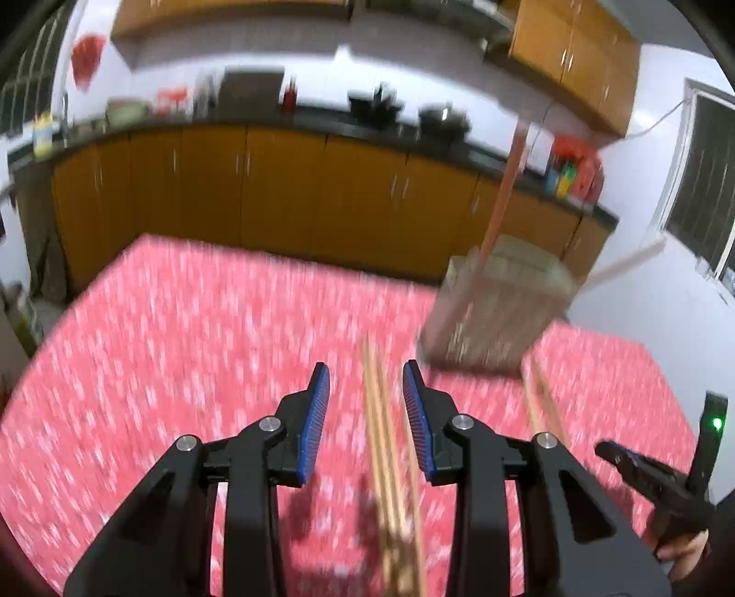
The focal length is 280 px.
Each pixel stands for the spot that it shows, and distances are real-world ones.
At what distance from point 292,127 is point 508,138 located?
4.776 feet

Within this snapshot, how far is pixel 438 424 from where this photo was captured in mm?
80

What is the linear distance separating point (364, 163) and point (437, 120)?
1.657 ft

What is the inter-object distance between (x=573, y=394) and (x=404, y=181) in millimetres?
1164

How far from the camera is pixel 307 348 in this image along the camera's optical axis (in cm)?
30.0

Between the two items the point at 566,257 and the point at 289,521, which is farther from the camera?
the point at 566,257

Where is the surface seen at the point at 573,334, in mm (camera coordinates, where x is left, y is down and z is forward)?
(-419, 74, 461)

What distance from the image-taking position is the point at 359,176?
122.8 centimetres

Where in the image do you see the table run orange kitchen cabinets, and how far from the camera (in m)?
(276, 193), 1.251 m

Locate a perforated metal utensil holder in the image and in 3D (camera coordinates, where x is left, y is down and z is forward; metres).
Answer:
[494,312], at (-0.119, 0.014, 0.246)

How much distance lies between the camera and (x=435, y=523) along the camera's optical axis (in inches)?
6.90

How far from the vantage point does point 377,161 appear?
1.188 meters

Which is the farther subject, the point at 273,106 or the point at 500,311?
the point at 273,106

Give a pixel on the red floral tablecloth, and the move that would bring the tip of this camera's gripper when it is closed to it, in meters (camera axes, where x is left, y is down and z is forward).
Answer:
(184, 349), offset (0.192, 0.019, 0.120)

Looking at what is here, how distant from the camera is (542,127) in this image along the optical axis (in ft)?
4.903

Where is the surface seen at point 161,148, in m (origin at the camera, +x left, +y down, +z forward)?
(1.049, -0.766, 1.013)

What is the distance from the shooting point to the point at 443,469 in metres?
0.064

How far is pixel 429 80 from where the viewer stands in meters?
1.351

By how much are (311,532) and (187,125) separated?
5.034 feet

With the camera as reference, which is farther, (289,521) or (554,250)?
(554,250)

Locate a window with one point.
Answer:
[703,184]
